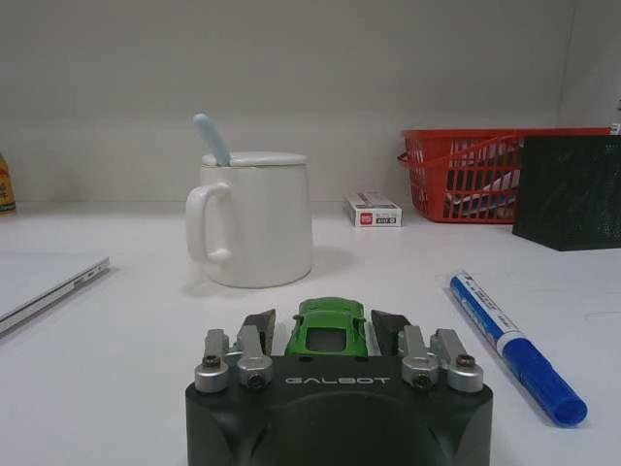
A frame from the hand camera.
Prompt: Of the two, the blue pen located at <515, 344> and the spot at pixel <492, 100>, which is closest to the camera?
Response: The blue pen located at <515, 344>.

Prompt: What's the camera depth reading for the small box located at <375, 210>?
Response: 46.3 centimetres.

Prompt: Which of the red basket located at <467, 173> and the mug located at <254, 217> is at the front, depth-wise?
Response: The mug.

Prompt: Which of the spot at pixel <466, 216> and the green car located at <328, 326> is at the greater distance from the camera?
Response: The spot at pixel <466, 216>.

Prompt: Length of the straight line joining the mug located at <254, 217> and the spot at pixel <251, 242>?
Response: 1.8 centimetres.

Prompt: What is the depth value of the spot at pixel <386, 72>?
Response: 59.1 centimetres.

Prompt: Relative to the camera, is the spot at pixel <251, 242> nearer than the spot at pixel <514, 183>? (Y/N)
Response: Y.

